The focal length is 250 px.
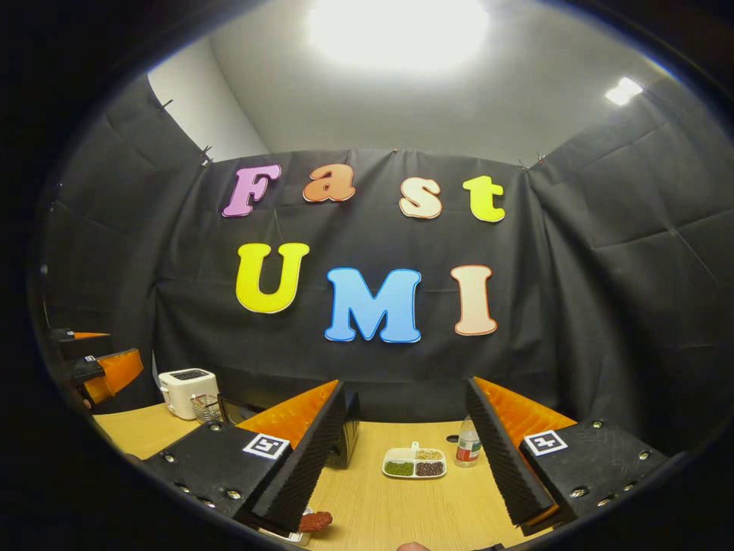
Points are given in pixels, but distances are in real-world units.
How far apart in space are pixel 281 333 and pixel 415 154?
1075 mm

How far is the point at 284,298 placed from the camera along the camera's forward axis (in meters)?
0.868

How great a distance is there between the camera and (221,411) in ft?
1.442

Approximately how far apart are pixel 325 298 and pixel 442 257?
0.453 m

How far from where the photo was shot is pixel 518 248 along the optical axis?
848 millimetres

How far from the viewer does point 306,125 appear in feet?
6.361

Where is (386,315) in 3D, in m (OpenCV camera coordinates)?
(0.064, 0.153, 0.818)

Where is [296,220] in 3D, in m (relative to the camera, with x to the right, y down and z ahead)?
(-0.294, -0.251, 0.959)

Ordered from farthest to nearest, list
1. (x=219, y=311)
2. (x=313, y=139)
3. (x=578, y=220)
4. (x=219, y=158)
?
1. (x=313, y=139)
2. (x=219, y=158)
3. (x=219, y=311)
4. (x=578, y=220)

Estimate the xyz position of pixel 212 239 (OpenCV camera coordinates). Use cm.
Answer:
(-72.3, -19.0, 96.9)

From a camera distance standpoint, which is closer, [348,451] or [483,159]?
[348,451]

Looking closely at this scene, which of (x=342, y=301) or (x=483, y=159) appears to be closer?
(x=342, y=301)

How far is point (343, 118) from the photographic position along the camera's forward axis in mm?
1816

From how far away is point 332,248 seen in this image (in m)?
0.906

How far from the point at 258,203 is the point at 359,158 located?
526 millimetres

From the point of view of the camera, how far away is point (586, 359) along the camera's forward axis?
529 millimetres

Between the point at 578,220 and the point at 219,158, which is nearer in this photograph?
the point at 578,220

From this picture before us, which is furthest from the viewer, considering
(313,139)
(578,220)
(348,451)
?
(313,139)

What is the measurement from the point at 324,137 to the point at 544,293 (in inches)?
94.22

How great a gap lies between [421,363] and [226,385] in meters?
0.799

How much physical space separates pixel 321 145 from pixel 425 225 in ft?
6.436

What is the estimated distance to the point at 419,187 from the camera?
97.2cm

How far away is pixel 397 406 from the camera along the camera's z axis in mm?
728
